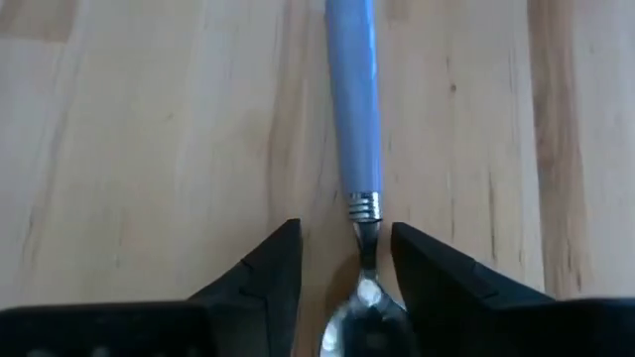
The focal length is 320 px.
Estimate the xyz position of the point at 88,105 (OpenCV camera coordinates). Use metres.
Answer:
(-0.088, -0.028, 0.120)

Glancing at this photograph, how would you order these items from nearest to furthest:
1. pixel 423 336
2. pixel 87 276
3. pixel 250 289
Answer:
pixel 250 289 < pixel 423 336 < pixel 87 276

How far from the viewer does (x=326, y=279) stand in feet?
0.354

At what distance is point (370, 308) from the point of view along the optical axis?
10.0cm

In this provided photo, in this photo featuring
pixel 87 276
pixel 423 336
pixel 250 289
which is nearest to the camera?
pixel 250 289

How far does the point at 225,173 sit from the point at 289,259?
5.0 centimetres

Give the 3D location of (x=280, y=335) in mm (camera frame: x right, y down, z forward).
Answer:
(-10, 35, 72)

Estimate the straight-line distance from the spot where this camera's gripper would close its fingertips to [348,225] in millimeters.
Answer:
4

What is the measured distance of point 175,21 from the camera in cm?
12.7

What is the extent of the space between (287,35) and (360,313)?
0.345 ft

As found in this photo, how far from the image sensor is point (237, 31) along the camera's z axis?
4.96 inches

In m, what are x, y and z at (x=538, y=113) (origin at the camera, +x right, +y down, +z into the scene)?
(0.081, -0.025, 0.120)

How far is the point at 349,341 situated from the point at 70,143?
121 mm

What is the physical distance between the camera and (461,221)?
0.368ft

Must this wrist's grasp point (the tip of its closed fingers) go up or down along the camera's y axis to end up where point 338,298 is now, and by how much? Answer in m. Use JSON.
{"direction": "down", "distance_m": 0.021}

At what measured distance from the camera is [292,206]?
0.370 ft

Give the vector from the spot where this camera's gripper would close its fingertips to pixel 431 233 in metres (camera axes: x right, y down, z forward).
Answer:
(0.027, 0.000, 0.002)

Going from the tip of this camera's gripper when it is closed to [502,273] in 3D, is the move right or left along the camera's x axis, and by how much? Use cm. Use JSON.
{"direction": "right", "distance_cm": 5.1}

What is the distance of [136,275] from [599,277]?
0.158 meters

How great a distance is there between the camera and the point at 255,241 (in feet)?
0.363

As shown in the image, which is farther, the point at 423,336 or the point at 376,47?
the point at 376,47

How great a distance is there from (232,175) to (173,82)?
4.4 centimetres

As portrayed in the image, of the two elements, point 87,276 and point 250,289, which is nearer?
point 250,289

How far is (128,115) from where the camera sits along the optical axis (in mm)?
119

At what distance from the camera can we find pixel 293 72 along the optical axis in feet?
0.402

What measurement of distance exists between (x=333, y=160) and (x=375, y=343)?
0.061 meters
